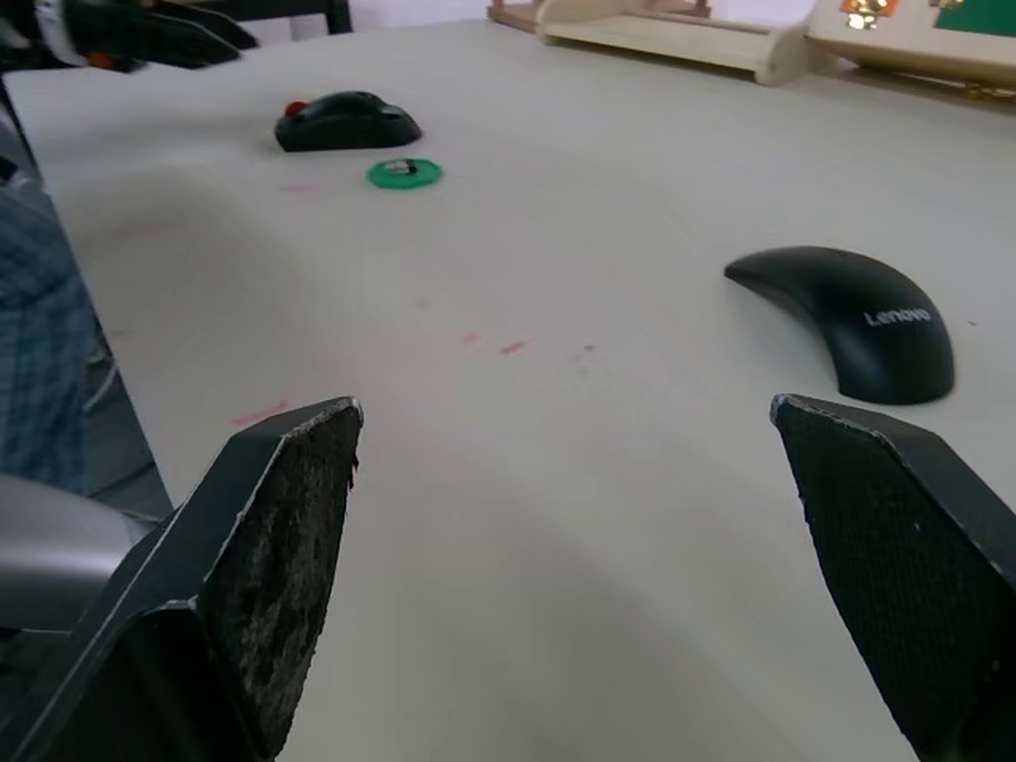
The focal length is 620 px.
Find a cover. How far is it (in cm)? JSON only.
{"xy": [851, 316], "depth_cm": 24.0}
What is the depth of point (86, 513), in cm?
44.1
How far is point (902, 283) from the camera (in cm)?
25.6
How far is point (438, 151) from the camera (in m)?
0.470
